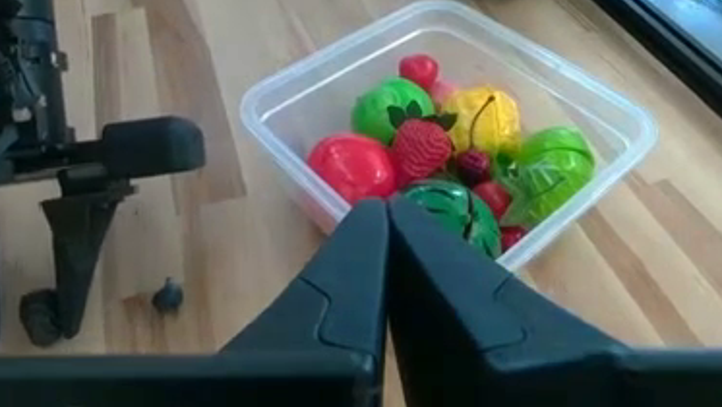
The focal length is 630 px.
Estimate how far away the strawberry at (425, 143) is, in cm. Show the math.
Actual span: about 3.3 cm
Edge pixels: (391, 145), (449, 142)
Span in the image = sqrt((449 - 391)^2 + (145 - 142)^2) = 58 px
Depth = focal length * actual span / span in the image = 630 * 3.3 / 58 = 35.8 cm
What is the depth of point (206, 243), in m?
0.359
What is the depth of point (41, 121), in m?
0.274
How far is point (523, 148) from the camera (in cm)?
35.9
